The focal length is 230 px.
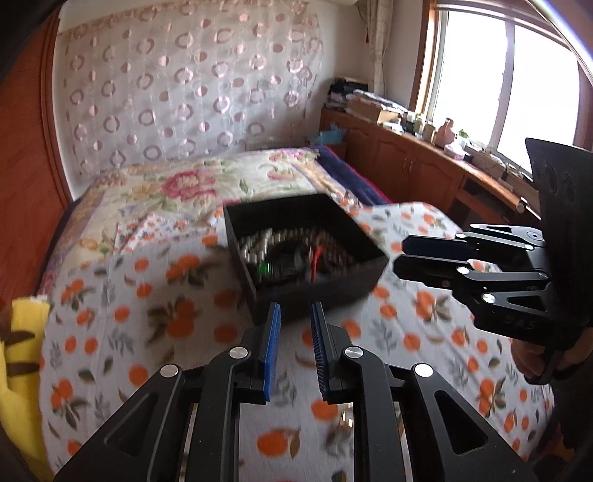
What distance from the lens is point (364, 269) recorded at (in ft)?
0.616

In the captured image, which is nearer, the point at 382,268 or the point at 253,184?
the point at 382,268

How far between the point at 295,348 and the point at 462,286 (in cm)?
14.0

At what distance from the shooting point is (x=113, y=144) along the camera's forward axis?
1269 millimetres

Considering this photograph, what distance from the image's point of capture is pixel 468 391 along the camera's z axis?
0.147m

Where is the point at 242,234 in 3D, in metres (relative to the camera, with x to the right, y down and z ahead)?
(-0.062, -0.020, 0.258)

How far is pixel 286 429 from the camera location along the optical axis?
0.434 ft

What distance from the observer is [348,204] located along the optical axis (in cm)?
86.2

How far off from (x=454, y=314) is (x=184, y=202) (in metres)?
0.923

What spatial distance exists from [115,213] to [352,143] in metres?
1.756

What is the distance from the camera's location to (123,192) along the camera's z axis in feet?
2.680

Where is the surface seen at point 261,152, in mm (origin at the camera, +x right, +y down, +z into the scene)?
(-206, -585, 1244)

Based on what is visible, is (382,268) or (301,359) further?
(382,268)

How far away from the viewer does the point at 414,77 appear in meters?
1.306

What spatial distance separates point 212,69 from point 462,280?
202.7 centimetres

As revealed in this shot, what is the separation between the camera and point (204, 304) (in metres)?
0.206

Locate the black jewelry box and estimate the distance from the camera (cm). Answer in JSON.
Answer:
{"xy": [307, 255], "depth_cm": 21.5}

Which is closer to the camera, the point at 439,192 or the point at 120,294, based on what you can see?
the point at 120,294
